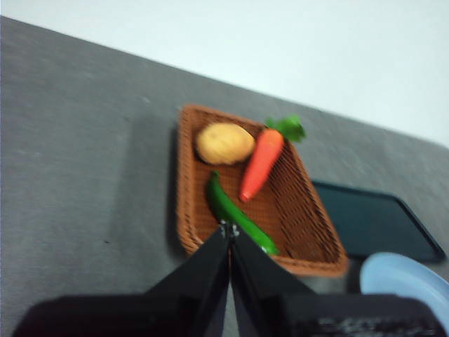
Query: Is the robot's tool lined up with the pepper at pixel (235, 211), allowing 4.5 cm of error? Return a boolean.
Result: False
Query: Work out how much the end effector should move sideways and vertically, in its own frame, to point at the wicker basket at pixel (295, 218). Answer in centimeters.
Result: Right by 8.7 cm, then down by 14.0 cm.
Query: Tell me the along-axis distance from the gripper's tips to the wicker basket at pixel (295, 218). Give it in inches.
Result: 10.3 in.
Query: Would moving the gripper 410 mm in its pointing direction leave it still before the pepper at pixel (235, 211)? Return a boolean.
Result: False
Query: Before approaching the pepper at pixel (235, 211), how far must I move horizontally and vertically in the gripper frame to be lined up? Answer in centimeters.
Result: Right by 0.7 cm, then down by 11.0 cm.
